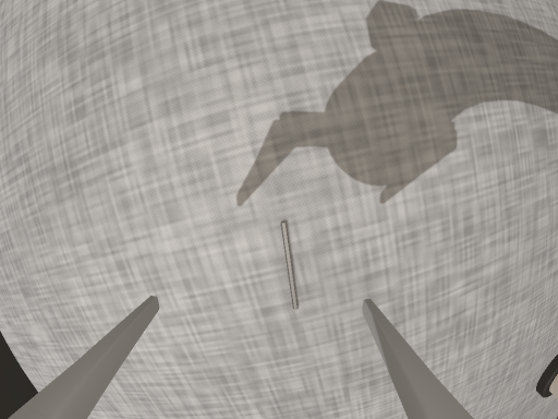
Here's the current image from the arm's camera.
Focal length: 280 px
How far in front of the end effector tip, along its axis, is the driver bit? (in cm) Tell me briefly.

The driver bit: 7.1 centimeters.

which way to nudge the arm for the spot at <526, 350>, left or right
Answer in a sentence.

Pretty sure it's right.

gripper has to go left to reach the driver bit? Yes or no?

no

